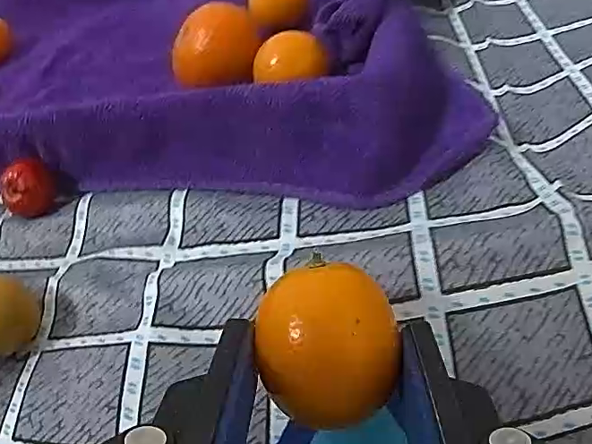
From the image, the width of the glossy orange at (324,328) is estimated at 1.1 in.
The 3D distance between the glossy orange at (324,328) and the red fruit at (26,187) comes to 6.1 in.
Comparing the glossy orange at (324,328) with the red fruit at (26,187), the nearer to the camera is the glossy orange.
